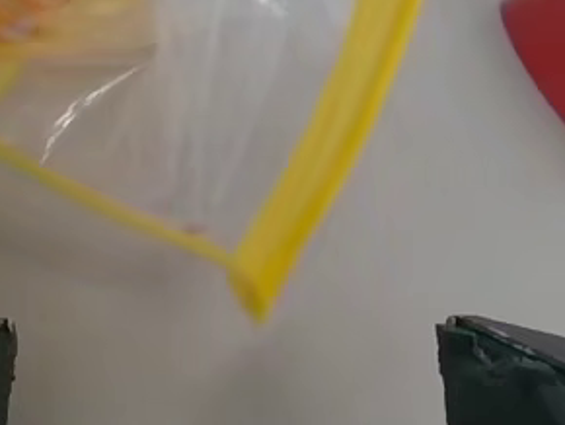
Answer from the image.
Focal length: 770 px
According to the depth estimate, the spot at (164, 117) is 160 millimetres from the camera.
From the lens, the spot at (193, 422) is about 119 millimetres away.
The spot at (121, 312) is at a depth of 121 millimetres.
